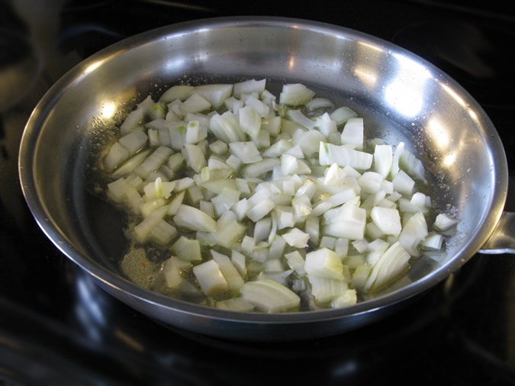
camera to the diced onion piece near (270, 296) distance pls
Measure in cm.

Estimated at 42.6 centimetres.

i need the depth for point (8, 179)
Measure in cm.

It's roughly 48.2 centimetres from the lens.

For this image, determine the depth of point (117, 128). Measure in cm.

Estimated at 52.5 centimetres.

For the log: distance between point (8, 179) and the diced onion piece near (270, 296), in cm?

About 16.8 centimetres, straight-line.

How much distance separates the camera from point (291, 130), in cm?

Close to 52.7 centimetres.

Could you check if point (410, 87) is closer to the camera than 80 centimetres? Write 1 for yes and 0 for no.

1

